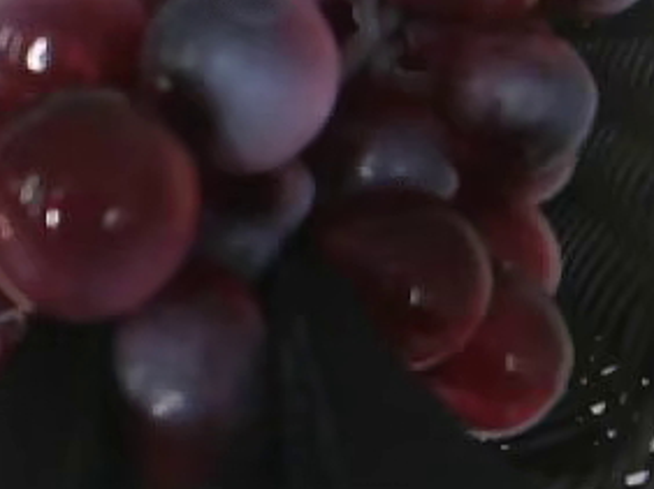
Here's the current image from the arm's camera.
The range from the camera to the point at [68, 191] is 0.087 meters.
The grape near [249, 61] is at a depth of 0.097 meters.
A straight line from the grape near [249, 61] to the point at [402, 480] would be 0.038 meters long.
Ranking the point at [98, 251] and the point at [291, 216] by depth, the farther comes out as the point at [291, 216].
